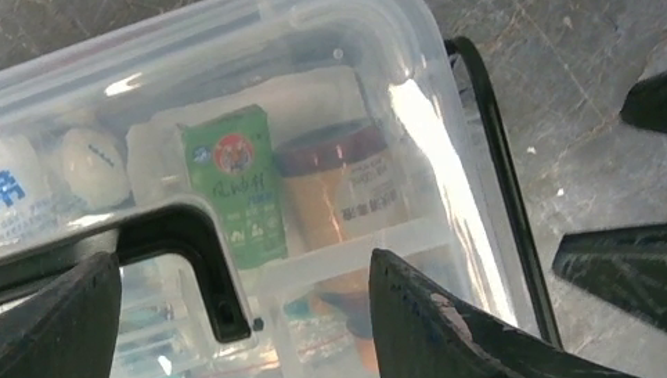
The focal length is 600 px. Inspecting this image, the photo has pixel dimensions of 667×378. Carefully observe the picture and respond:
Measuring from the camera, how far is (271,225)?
0.157m

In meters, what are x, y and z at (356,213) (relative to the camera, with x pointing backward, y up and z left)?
(-0.156, -0.006, -0.005)

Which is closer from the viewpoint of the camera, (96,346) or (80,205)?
(96,346)

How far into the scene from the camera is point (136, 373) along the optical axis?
0.158 meters

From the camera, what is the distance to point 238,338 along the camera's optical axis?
0.510 ft

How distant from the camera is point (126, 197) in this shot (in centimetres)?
15.0

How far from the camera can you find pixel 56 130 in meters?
0.149

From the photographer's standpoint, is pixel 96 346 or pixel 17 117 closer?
pixel 96 346

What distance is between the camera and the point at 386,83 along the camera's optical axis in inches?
5.87

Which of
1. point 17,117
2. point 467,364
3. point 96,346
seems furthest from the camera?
point 17,117

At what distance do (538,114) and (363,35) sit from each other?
0.533 feet

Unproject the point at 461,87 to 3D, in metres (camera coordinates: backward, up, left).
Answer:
(-0.151, 0.025, -0.030)

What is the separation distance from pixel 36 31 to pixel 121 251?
172mm

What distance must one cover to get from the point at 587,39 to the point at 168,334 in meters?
0.225

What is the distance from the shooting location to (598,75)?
0.932 ft

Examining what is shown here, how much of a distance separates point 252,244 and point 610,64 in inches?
8.02

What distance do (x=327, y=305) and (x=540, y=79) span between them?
0.567ft

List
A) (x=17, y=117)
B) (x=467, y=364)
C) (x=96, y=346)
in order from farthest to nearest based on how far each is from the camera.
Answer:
1. (x=17, y=117)
2. (x=96, y=346)
3. (x=467, y=364)

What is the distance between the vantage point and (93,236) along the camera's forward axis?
14.9cm

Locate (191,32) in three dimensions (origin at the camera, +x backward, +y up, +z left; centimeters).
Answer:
(-14.8, 4.0, 3.6)

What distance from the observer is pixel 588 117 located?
0.287 meters

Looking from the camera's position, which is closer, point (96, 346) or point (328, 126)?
point (96, 346)

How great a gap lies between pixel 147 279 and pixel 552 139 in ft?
0.672
